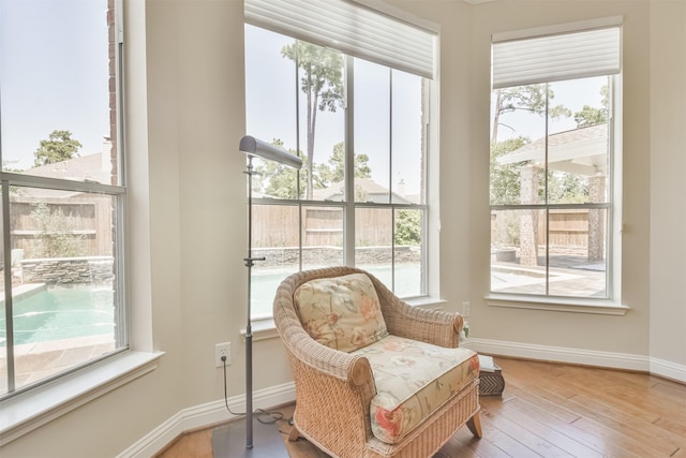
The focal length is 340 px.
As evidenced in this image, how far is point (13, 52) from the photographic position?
47.1 inches

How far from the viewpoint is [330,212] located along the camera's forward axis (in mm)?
2355

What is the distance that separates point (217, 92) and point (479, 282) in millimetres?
2454

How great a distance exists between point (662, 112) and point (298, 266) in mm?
2829

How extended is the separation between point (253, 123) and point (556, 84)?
2.47 m

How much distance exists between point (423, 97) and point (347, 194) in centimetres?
112

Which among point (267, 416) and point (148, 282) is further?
point (267, 416)

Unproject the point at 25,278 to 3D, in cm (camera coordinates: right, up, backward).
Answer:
(-117, -18, -123)

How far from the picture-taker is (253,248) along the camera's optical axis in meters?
2.08

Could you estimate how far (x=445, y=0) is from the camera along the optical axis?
8.92 feet

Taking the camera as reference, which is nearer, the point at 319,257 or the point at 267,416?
the point at 267,416

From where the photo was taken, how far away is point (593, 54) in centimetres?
262

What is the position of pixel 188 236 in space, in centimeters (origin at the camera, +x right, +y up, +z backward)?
(-82, -4, -178)

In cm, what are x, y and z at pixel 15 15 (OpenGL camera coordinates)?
(-117, 76, -120)

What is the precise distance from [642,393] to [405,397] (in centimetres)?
200

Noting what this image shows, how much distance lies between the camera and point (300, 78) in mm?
2236

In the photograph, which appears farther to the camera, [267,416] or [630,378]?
[630,378]

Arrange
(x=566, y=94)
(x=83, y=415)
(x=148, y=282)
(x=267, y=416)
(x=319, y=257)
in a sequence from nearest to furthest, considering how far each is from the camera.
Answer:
(x=83, y=415) < (x=148, y=282) < (x=267, y=416) < (x=319, y=257) < (x=566, y=94)

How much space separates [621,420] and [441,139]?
2.14 m

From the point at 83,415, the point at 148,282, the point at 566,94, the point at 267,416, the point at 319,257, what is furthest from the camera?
the point at 566,94

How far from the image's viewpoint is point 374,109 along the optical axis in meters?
2.53

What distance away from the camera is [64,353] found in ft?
4.50

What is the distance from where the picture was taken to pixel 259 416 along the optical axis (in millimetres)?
1944
